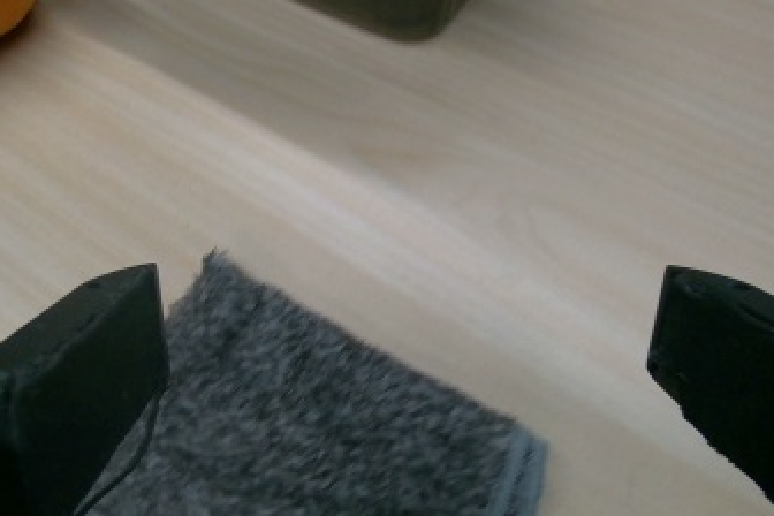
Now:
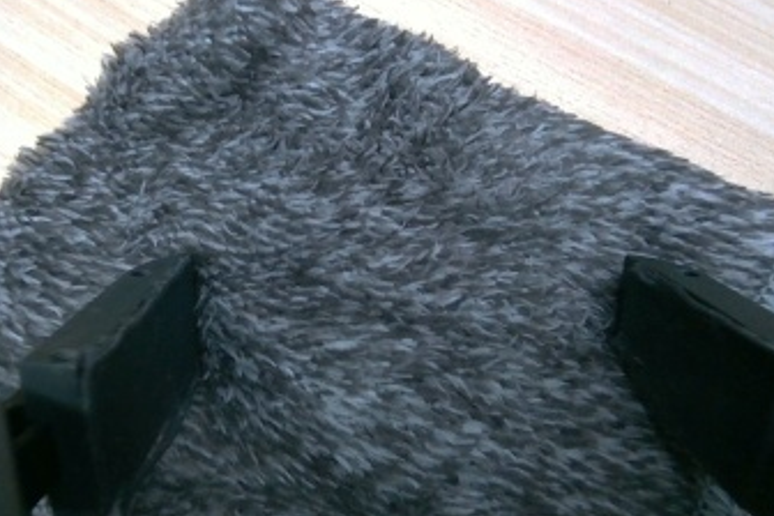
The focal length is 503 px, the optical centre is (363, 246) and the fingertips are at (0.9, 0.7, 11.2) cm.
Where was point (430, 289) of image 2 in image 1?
[316, 477]
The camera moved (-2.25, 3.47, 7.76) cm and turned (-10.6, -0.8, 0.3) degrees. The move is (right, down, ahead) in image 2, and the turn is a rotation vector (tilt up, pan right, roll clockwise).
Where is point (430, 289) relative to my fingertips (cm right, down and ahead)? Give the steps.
In image 1: (316, 477)
Lens distortion: small
Corrected for the turn = (316, 477) rotated by (10.6, 0.8, -0.3) degrees = (327, 372)
Disparity in x = 327 - 430 = -103 px
Pixels from centre = 327 - 363 = -36 px
Depth = (focal length × move right - pixels from centre × move ahead) / disparity = (503 × (-2.25) - (-36) × 7.76) / (-103) = (-1131.75 - (-279.36)) / (-103) = -852.39 / (-103) = 8.3 cm
Right of the camera = (x - centre x) × depth / focal length = (430 - 363) × 8.3 / 503 = 1.1 cm
Down from the camera = (y - centre y) × depth / focal length = (289 - 246) × 8.3 / 503 = 0.7 cm
Offset = (right, down, depth) - fingertips = (1.1, 0.7, 8.3) - (0.9, 0.7, 11.2) = (0.2, 0.0, -2.9) cm
Between the fingers? maybe
